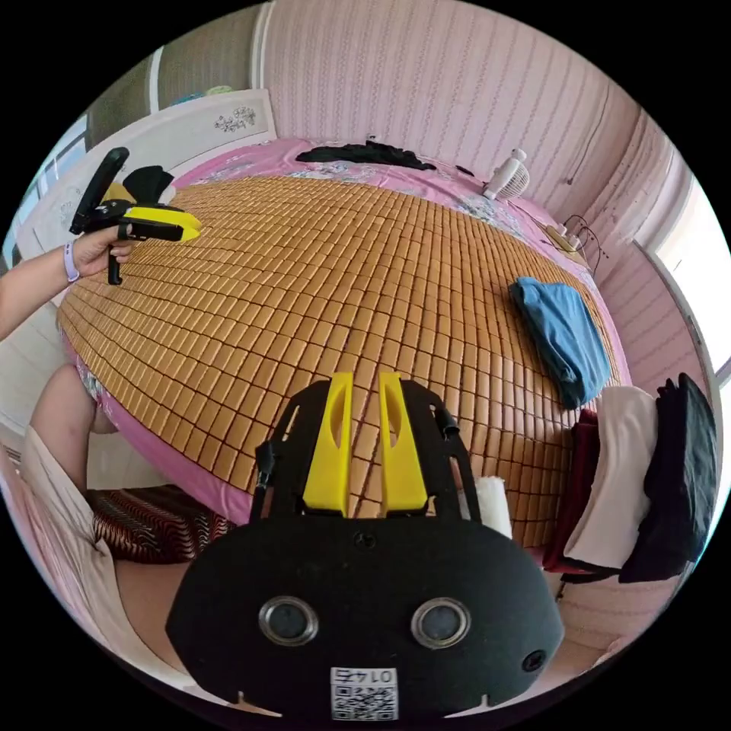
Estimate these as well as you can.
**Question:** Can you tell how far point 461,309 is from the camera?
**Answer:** 0.348 metres.

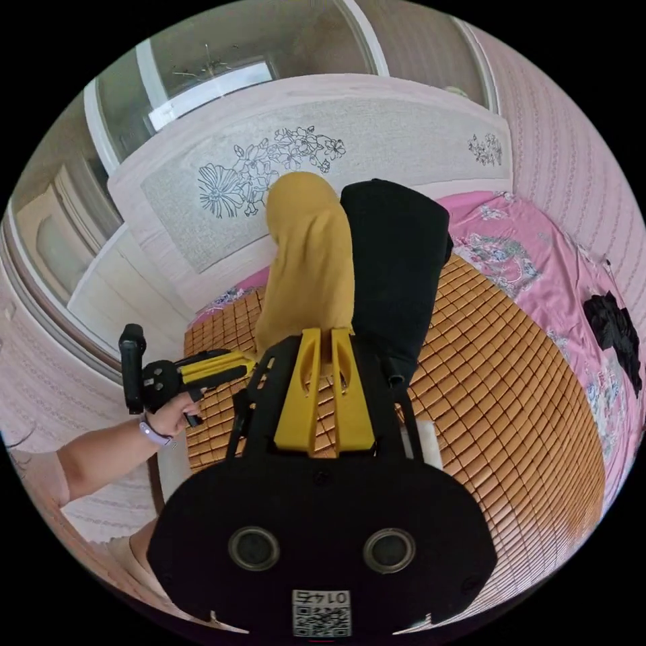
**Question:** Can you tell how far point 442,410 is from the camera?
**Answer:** 0.268 metres.

